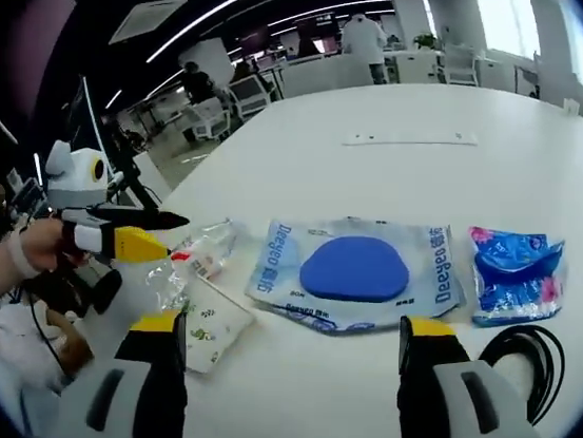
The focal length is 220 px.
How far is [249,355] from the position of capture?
7.32 inches

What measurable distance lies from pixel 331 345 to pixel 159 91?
5.787 metres

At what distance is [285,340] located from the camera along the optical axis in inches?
7.45

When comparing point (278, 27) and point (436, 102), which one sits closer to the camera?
point (436, 102)

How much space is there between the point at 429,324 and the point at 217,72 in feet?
18.253

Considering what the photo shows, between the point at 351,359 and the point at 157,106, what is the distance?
5.797m

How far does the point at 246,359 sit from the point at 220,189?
35.7 centimetres

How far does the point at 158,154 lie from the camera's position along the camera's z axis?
4.146 metres

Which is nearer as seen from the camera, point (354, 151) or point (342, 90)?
point (354, 151)

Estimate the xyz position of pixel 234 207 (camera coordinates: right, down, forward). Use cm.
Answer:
(-10.1, -2.1, 38.7)

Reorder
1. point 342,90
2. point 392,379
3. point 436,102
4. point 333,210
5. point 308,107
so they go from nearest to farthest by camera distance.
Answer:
point 392,379, point 333,210, point 436,102, point 308,107, point 342,90

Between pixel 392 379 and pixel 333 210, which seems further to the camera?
pixel 333 210

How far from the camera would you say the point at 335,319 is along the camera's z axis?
7.30 inches

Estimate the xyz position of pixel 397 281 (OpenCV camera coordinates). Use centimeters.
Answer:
(9.9, 5.8, 18.5)

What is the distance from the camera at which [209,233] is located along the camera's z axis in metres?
0.269

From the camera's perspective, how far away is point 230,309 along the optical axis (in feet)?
0.594

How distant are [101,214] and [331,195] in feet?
1.031

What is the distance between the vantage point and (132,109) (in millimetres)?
3753

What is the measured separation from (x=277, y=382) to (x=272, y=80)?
387.2 cm

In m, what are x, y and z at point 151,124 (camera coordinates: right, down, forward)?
(-3.343, -2.268, 4.182)

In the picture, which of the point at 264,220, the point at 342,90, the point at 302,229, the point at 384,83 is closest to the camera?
the point at 302,229

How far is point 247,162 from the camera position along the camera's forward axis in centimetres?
52.1

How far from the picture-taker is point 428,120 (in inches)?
16.65
